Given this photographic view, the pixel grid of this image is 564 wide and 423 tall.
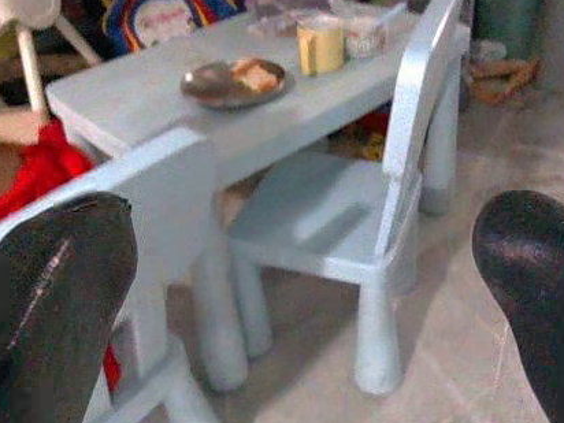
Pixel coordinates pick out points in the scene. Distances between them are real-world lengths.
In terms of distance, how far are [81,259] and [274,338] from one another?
1.04 meters

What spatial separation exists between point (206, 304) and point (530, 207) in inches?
32.43

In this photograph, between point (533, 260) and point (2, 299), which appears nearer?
point (2, 299)

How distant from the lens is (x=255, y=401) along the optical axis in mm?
989

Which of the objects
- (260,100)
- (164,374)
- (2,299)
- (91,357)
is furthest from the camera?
(260,100)

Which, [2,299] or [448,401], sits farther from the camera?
[448,401]

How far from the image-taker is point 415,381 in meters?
0.98

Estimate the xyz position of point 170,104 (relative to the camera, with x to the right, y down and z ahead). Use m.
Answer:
(-0.187, -0.179, 0.927)

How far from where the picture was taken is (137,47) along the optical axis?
1.34 m

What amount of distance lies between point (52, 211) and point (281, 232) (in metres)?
0.83

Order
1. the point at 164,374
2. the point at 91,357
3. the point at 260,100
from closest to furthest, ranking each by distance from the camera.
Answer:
the point at 91,357 < the point at 164,374 < the point at 260,100

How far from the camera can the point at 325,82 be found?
0.94 meters

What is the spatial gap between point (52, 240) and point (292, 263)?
0.82m

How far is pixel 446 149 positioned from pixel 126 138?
707 mm

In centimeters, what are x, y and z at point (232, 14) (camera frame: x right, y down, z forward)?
(-12.5, -49.3, 137.4)

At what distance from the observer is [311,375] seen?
1017mm

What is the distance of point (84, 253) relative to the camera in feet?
0.26

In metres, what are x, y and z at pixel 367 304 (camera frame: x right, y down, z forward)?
(0.133, 0.145, 0.877)

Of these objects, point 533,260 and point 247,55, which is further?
point 247,55

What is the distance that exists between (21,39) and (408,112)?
95.0cm

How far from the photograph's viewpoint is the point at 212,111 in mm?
894

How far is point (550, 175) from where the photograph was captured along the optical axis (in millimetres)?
1406

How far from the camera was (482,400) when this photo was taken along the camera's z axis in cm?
94.4
